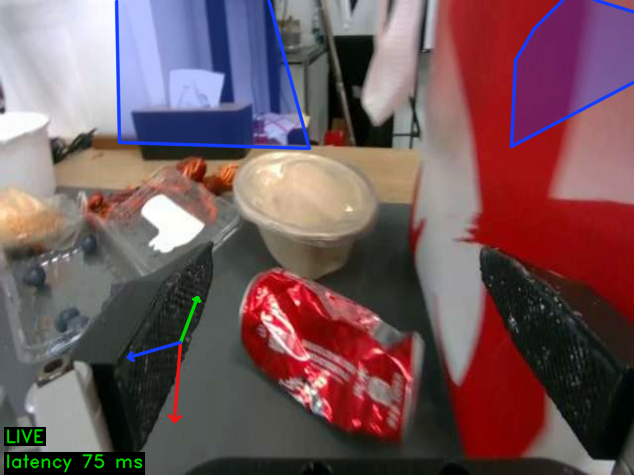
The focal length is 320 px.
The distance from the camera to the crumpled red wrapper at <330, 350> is 23 cm.
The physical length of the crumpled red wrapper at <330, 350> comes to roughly 14 cm.
